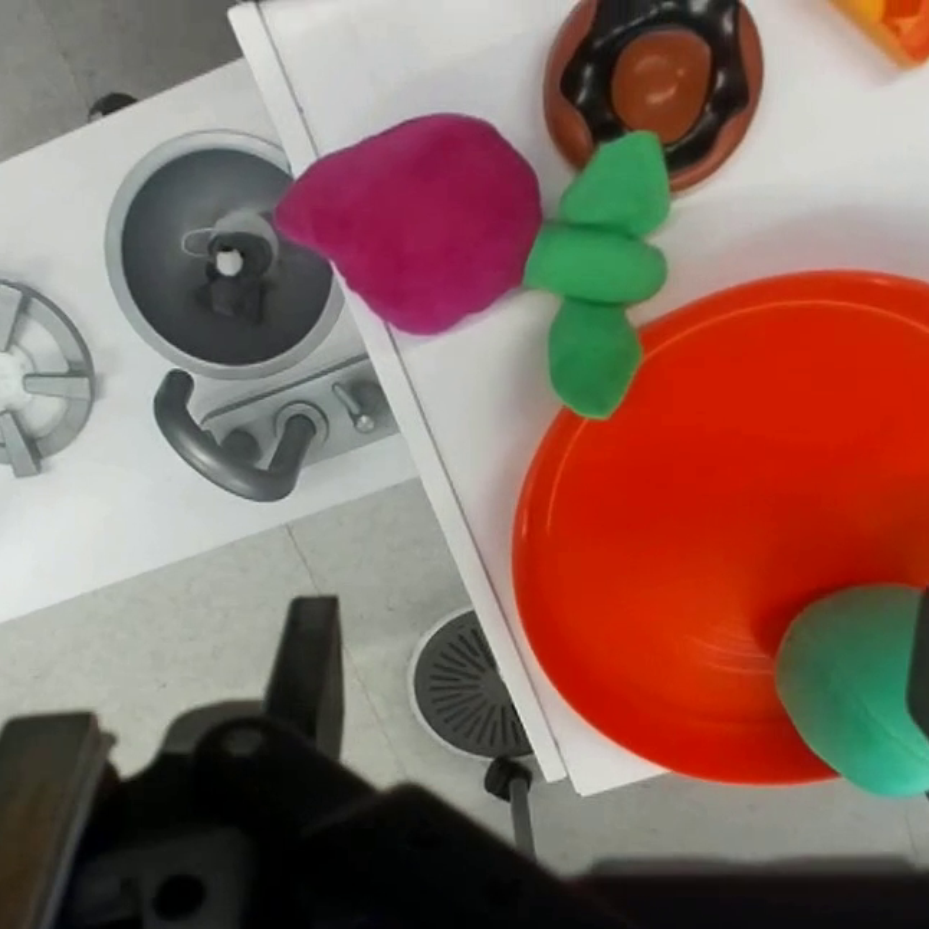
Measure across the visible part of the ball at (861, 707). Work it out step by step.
Actual span ≈ 6.4 cm
Endpoints: (840, 591), (877, 794)
Span in pixels = sqrt((877 - 840)^2 + (794 - 591)^2) = 206 px
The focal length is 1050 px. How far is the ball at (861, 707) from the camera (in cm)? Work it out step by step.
Distance = focal length * actual span / span in pixels = 1050 * 6.4 / 206 = 32.6 cm
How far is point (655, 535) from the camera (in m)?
0.358
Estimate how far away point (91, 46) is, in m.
1.079
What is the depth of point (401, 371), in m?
0.341
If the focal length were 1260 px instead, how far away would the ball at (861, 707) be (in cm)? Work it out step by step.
Distance = focal length * actual span / span in pixels = 1260 * 6.4 / 206 = 39.1 cm
